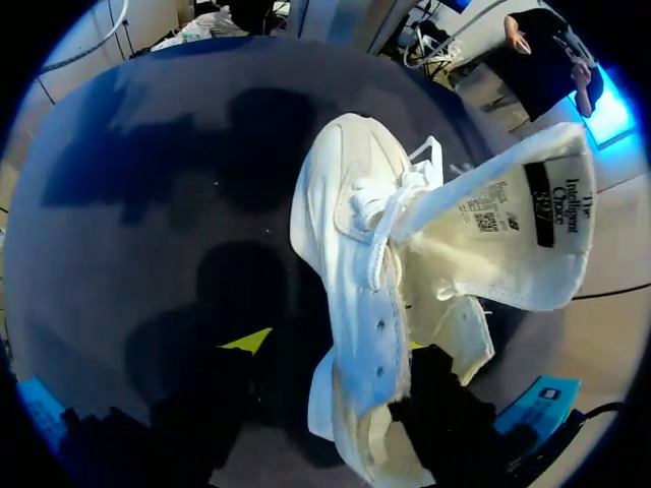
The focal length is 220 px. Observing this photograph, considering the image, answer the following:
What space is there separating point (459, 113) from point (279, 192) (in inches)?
14.51

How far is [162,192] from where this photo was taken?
5.98 inches

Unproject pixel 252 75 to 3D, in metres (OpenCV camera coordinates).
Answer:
(-0.088, -0.217, 0.193)

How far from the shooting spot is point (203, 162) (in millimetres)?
165

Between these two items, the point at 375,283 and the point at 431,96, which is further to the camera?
the point at 431,96

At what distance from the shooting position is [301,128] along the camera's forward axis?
0.193 meters

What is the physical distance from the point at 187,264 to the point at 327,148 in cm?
13.8

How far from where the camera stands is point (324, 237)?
10.6 centimetres

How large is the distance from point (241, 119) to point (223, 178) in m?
0.072

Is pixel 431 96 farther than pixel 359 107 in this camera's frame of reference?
Yes

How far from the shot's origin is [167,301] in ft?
0.462

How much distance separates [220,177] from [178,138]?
76mm

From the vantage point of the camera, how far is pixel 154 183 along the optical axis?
0.150 meters

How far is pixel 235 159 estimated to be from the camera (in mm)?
173

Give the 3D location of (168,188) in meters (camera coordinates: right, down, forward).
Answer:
(-0.142, -0.055, 0.154)

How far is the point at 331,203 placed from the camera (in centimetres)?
10.9

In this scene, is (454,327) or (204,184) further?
(204,184)

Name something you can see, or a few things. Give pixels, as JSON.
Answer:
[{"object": "shoe", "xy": [351, 263]}]
